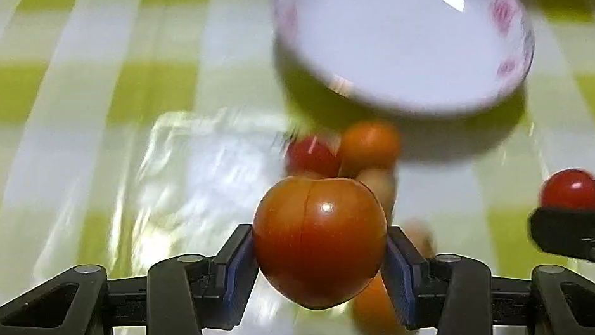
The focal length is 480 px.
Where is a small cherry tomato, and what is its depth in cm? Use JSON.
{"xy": [308, 153], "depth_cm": 23.9}
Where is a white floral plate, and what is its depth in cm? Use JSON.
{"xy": [403, 24], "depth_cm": 32.9}
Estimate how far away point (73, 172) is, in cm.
23.6
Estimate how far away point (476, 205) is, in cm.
25.4
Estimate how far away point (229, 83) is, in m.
0.289
